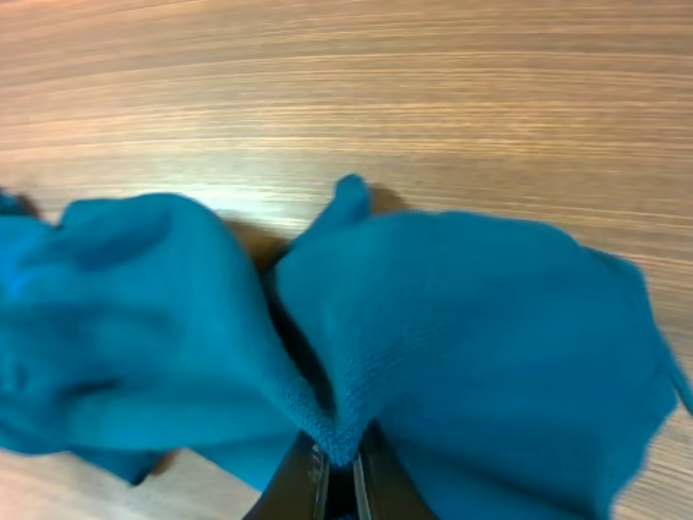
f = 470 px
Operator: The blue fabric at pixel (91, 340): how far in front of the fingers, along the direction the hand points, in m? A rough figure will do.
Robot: 0.20
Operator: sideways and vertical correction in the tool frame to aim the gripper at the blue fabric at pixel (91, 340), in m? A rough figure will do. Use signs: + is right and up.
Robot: [-0.18, -0.12]
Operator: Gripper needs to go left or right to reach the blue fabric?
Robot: left
